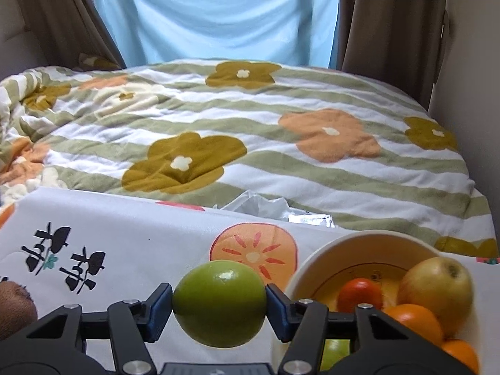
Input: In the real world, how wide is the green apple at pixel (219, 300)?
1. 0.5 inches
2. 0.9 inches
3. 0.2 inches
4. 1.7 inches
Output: 4.
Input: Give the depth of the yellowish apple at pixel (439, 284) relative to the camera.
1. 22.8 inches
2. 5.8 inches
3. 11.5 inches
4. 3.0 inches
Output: 2.
